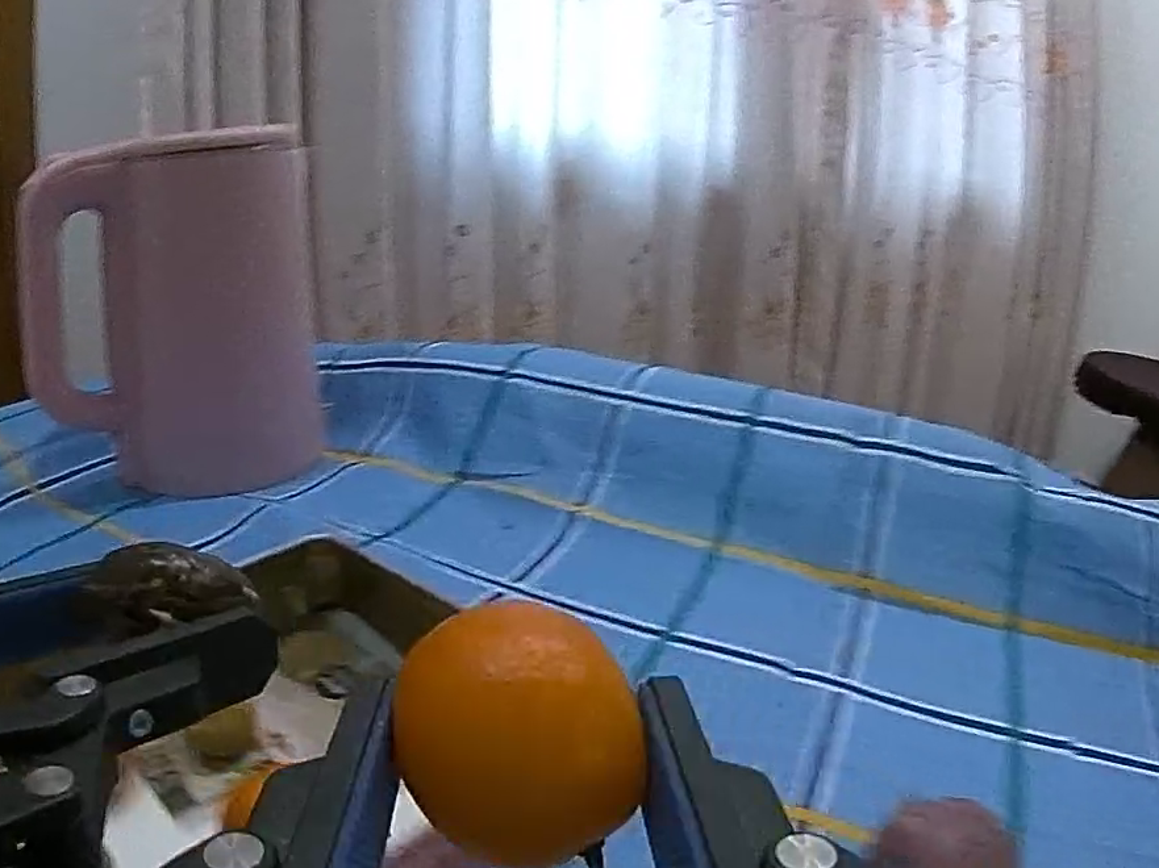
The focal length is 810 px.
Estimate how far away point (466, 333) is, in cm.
116.9
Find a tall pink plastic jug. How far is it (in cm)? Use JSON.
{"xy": [205, 216], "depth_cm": 40.8}
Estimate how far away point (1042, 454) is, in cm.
211.2
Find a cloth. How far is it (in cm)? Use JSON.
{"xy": [892, 608], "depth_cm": 34.5}
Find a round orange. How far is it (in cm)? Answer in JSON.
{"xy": [518, 745], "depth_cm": 10.0}
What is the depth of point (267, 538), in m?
0.41
